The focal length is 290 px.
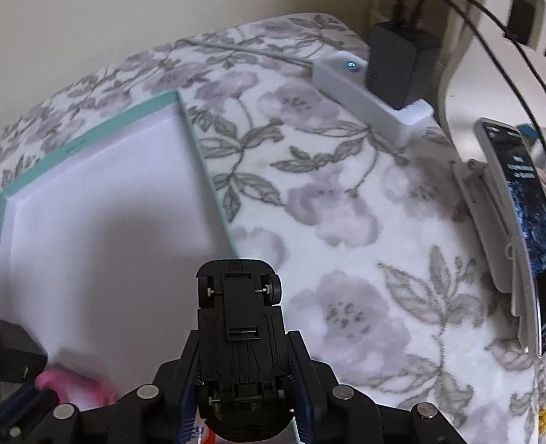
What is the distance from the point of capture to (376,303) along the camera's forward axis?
162mm

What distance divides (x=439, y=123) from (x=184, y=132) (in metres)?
0.258

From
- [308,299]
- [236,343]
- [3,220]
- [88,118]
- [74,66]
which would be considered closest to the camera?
[236,343]

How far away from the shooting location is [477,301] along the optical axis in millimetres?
155

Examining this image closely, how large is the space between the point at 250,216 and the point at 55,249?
173 mm

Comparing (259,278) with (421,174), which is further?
(421,174)

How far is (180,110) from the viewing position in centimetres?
24.9

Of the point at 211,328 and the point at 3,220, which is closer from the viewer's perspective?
the point at 211,328

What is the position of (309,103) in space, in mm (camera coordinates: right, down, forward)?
(36, -111, 251)

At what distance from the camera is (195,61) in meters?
0.312

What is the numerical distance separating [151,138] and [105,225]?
0.307 ft

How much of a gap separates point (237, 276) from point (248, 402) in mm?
51

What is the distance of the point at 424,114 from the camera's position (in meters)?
0.204

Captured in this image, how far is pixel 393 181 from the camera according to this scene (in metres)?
0.204

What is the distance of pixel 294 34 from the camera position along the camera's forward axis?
331mm

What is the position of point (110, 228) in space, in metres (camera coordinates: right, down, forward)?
(-0.126, 0.002, 0.198)

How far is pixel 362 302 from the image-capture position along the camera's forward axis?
0.163m
